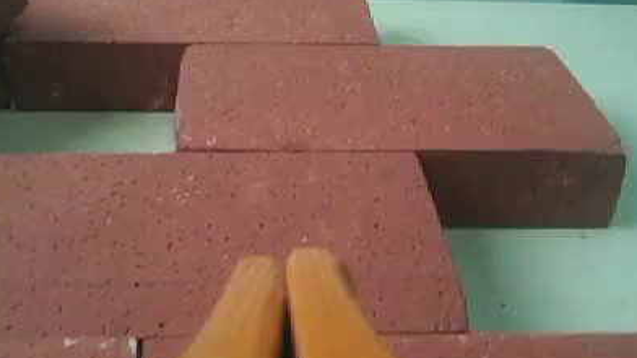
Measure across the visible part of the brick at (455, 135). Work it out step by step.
Actual size ~ 22.7 cm
Opposite edges: (177, 132), (617, 138)
Size in the image = sqrt((617 - 177)**2 + (138 - 132)**2) = 440 px
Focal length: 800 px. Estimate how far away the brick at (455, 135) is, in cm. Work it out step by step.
Depth = focal length * actual size / size in the image = 800 * 22.7 / 440 = 41.3 cm
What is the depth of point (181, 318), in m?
0.299
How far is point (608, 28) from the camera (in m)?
0.646
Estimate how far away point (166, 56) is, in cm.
49.8
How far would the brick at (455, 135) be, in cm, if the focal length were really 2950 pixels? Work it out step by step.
Depth = focal length * actual size / size in the image = 2950 * 22.7 / 440 = 152.2 cm
